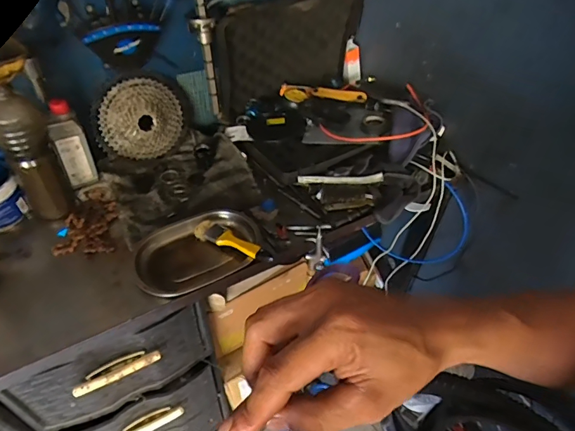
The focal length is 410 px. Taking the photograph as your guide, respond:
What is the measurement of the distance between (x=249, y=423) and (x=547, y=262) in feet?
2.96

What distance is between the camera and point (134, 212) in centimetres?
81.3

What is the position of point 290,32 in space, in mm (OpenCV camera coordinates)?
(7, -399, 900)

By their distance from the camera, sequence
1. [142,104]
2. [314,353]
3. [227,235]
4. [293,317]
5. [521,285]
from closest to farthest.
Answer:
[314,353]
[293,317]
[227,235]
[142,104]
[521,285]

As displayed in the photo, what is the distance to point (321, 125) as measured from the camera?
89.7cm

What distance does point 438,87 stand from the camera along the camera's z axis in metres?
0.88

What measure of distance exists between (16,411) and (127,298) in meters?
0.26

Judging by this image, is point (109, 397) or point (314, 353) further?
point (109, 397)

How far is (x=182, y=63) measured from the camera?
0.84 meters

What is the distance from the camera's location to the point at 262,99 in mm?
1004

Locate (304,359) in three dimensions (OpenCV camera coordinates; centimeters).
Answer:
(0.9, 8.0, 22.9)

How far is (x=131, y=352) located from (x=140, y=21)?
0.57 meters

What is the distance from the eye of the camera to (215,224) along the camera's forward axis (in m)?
0.77

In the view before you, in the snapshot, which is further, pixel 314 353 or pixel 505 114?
pixel 505 114

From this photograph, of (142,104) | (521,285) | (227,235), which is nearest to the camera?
(227,235)

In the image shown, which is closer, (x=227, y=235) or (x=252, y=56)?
(x=227, y=235)

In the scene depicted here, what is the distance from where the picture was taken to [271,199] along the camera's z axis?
33.03 inches

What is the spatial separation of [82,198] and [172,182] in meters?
0.18

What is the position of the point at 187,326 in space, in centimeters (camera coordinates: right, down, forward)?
(-18.2, 20.2, 75.2)

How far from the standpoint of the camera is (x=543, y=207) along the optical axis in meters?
0.84

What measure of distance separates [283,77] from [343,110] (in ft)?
0.58

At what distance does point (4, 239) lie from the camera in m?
0.78

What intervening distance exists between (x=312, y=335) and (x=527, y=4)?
0.77 meters
